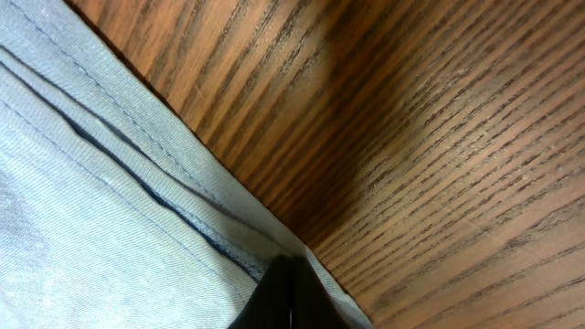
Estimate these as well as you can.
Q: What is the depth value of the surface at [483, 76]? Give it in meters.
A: 0.061 m
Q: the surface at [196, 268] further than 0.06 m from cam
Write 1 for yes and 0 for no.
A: 1
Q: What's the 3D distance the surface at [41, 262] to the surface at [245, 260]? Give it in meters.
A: 0.093 m
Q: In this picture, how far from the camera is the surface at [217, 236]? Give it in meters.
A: 0.095 m
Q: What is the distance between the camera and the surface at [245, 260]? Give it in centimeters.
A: 9.9 cm
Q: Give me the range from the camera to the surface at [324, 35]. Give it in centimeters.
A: 6.1 cm
